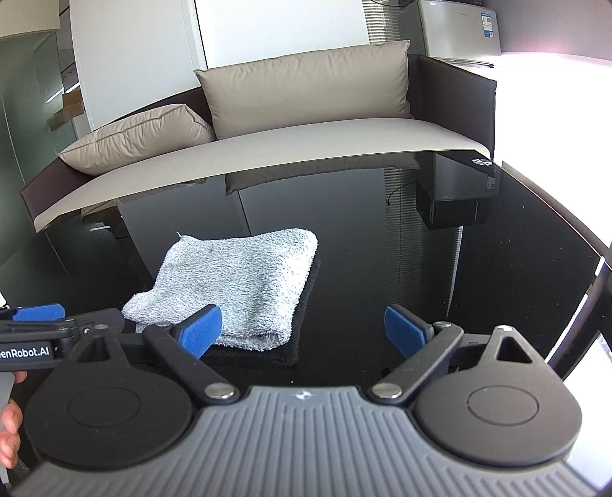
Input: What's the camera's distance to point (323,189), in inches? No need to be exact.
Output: It's about 16 inches away.
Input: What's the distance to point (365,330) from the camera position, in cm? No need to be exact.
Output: The depth is 19 centimeters.
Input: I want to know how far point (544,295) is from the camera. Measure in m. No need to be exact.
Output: Depth: 0.17 meters.
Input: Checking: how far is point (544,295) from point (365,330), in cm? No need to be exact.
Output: They're about 16 centimeters apart.
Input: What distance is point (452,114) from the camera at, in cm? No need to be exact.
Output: It's about 86 centimeters away.
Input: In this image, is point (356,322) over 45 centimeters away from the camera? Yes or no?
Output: no
